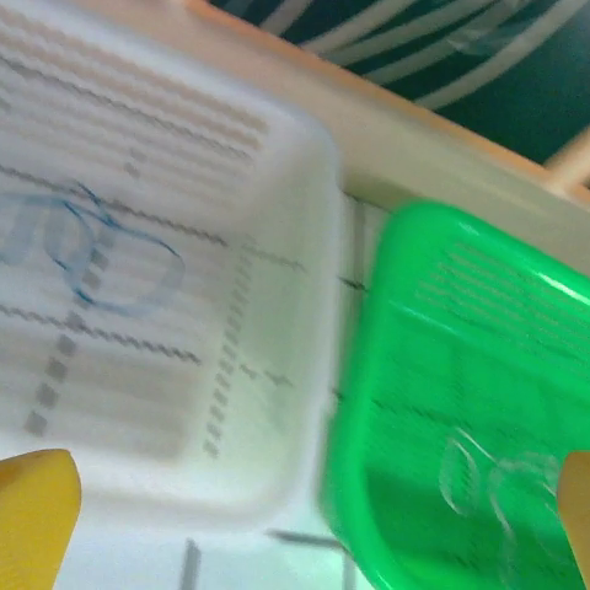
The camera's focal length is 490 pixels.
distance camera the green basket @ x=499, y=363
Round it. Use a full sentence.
The green basket @ x=499, y=363 is at a depth of 43 cm.
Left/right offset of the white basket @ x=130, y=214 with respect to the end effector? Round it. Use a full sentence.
The TCP must translate sideways to align with the white basket @ x=130, y=214, by 13 cm to the left.
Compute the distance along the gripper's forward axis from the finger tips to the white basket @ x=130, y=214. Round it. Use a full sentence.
The forward offset of the white basket @ x=130, y=214 from the gripper's fingertips along the gripper's axis is 27 cm.
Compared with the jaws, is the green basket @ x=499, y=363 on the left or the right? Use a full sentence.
To grasp the green basket @ x=499, y=363, the jaws have to slide right.
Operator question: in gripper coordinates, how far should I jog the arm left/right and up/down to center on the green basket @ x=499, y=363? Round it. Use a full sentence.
To line the gripper up with the green basket @ x=499, y=363 in its own frame, it should move 17 cm to the right and 17 cm down.
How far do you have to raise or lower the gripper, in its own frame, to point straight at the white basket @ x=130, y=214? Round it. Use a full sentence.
The gripper's vertical error to the white basket @ x=130, y=214, expressed in its own frame, is 3 cm down.
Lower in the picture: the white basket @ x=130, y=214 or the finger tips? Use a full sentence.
In the picture, the finger tips appear lower than the white basket @ x=130, y=214.
